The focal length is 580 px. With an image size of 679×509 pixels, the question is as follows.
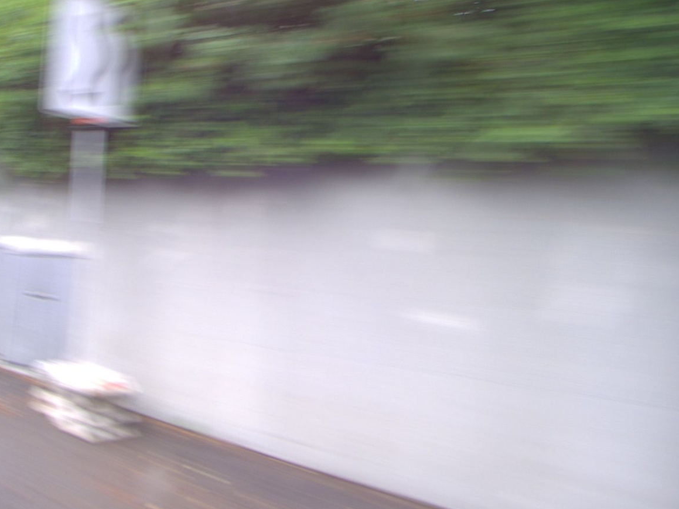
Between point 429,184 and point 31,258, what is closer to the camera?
point 429,184

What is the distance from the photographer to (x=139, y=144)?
4963 millimetres

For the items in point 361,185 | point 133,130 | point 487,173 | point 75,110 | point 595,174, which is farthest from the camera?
point 133,130

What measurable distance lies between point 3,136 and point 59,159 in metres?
1.31

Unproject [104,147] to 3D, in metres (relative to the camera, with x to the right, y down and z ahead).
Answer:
(-2.17, -0.95, 5.19)

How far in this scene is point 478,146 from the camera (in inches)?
145

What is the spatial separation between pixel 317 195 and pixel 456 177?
3.50ft

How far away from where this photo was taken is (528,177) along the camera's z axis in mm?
3801

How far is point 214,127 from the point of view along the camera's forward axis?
15.3ft

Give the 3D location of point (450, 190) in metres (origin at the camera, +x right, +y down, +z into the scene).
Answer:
(0.73, -0.41, 4.00)

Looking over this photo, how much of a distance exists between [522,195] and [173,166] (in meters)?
2.71

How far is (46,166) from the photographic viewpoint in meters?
5.63

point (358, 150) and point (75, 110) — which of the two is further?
point (75, 110)

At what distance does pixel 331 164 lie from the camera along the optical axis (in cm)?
443

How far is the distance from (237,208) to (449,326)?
1.98 metres

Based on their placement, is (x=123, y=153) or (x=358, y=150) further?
(x=123, y=153)

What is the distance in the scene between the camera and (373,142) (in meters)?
4.07

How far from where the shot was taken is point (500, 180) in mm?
3872

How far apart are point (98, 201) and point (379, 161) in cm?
303

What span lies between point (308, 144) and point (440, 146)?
0.94 metres

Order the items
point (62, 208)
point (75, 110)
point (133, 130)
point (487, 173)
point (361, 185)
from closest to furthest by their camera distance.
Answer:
point (487, 173) < point (361, 185) < point (75, 110) < point (133, 130) < point (62, 208)

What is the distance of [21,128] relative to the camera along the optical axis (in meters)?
6.03

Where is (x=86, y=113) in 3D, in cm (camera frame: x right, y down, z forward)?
(-212, -115, 472)
